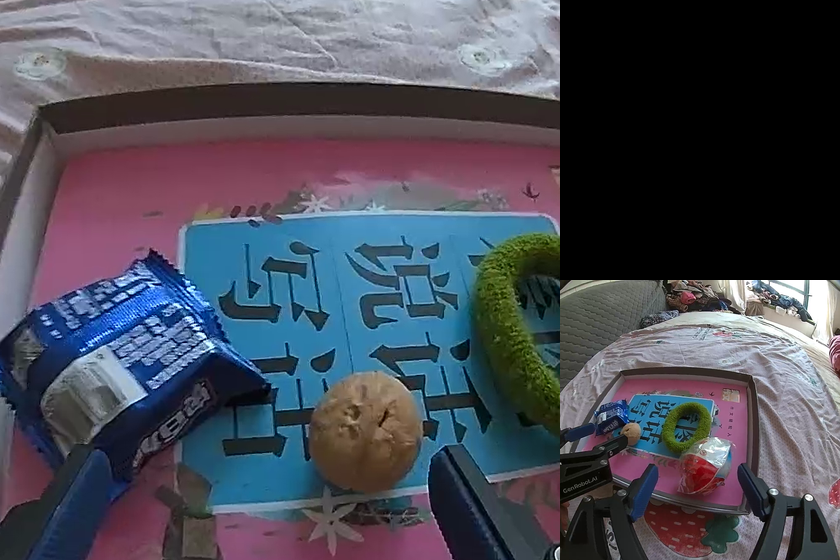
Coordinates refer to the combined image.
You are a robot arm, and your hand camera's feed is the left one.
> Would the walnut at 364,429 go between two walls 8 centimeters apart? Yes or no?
Yes
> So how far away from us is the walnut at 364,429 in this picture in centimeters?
13.7 centimeters
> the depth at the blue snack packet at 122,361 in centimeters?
14.6 centimeters
